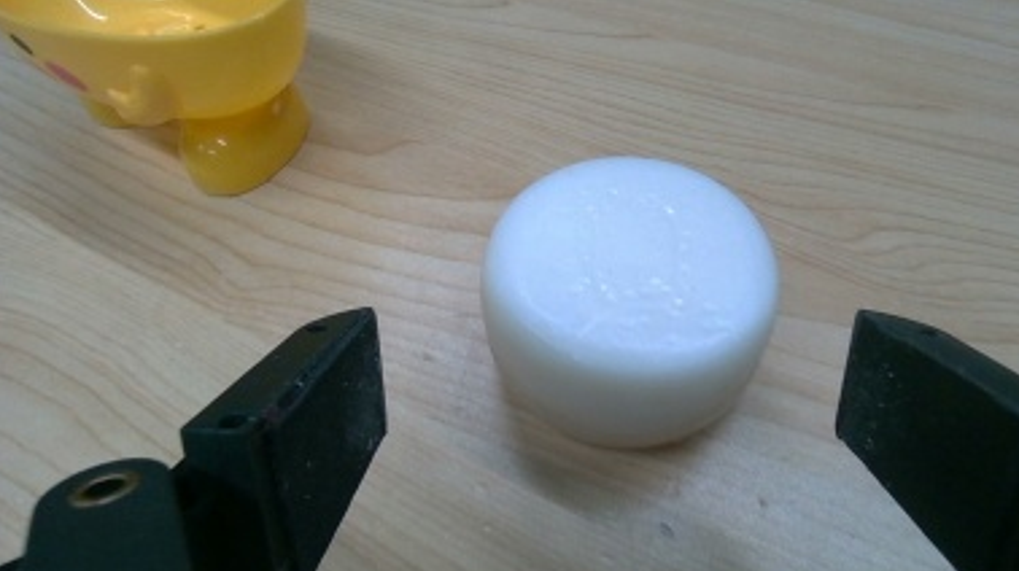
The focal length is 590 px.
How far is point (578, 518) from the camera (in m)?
0.129
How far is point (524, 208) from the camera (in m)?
0.131
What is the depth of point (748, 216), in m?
0.131
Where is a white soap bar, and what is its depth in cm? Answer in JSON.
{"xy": [629, 286], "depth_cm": 11.8}
